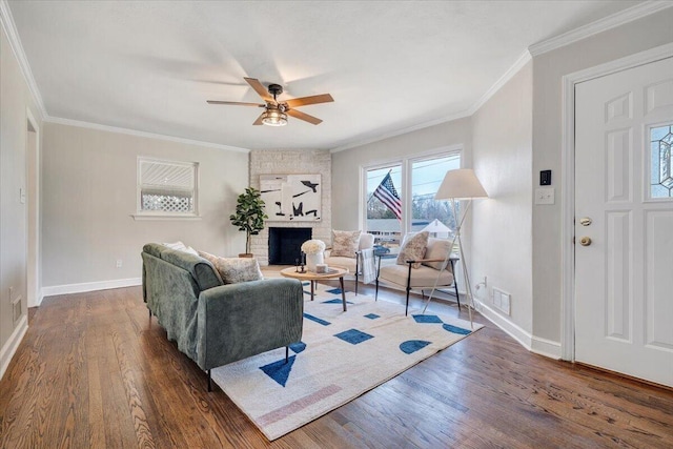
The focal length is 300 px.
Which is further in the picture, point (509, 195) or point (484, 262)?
point (484, 262)

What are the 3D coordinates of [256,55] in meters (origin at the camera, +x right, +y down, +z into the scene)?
(-0.69, -1.44, 2.58)

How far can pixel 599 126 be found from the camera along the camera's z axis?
2.17 meters

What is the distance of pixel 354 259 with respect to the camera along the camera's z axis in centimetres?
466

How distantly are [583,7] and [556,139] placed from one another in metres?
0.85

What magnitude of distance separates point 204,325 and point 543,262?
256cm

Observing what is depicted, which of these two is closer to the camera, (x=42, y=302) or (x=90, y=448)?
(x=90, y=448)

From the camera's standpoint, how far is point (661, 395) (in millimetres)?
1853

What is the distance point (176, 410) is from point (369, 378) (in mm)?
1161

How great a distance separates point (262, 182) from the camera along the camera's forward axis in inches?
236

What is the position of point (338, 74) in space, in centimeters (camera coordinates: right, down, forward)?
(2, -145, 293)

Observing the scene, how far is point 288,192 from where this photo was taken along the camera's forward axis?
5.95 metres

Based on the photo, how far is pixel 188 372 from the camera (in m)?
2.09

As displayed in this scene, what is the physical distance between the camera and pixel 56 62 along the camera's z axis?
2730 mm

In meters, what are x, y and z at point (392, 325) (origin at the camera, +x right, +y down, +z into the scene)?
(0.56, 1.00, 3.00)

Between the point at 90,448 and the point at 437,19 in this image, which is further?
the point at 437,19

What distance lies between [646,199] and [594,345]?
108 cm

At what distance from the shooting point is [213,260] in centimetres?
218

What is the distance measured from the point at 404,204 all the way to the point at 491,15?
2.93 metres

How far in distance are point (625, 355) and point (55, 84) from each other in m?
5.57

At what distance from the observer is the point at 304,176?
5.94 metres

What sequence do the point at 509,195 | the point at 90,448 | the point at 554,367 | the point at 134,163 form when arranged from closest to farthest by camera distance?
the point at 90,448
the point at 554,367
the point at 509,195
the point at 134,163

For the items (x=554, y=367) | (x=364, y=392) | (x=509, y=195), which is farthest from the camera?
(x=509, y=195)
